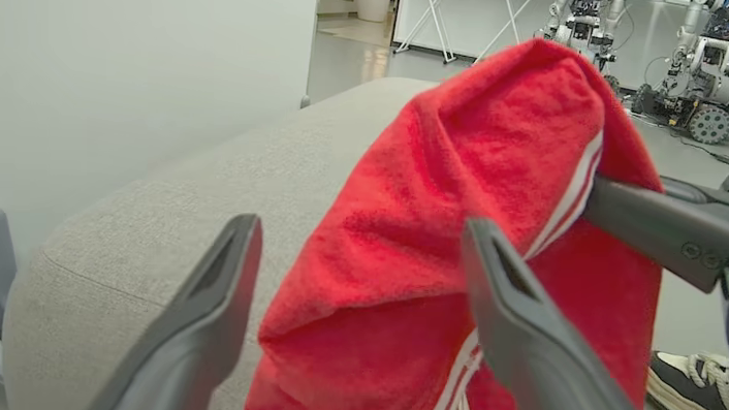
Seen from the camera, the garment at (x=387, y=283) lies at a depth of thirteen centimetres.
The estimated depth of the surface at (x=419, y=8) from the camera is four hundred twenty-one centimetres.
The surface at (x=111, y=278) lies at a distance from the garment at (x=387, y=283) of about thirty-six centimetres.
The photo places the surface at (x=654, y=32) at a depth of three hundred thirty centimetres.
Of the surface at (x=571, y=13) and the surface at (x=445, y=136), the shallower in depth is the surface at (x=445, y=136).
